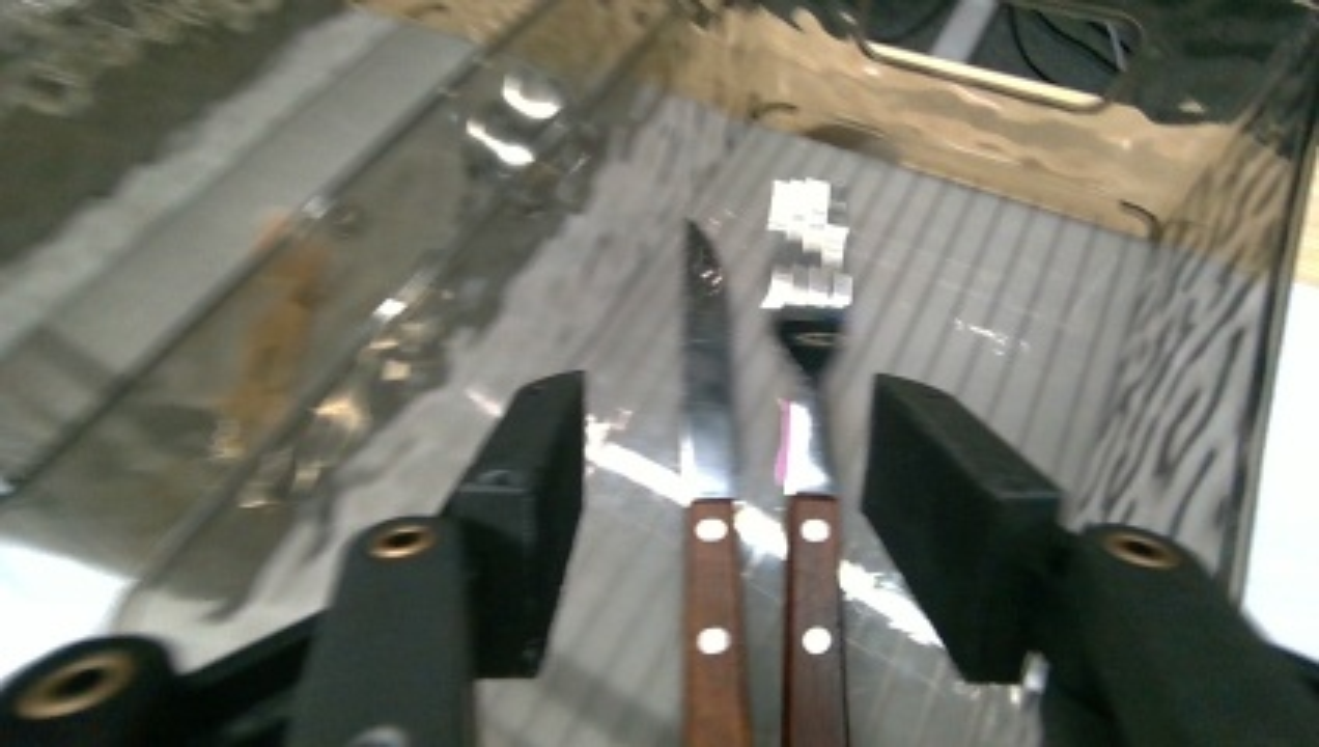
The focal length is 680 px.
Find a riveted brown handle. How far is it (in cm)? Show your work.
Position in the image: (707, 608)
Edge pixels: (685, 624), (741, 624)
Apparent size = 741 − 685 = 56 px
Physical size ≈ 1.3 cm
Depth = focal length × physical size / apparent size = 680 × 1.3 / 56 = 15.8 cm
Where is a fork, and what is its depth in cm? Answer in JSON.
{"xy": [807, 300], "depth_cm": 21.6}
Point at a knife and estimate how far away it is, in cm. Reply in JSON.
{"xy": [707, 474], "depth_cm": 19.0}
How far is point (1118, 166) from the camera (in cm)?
21.8
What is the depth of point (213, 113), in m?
0.29
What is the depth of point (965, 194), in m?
0.24
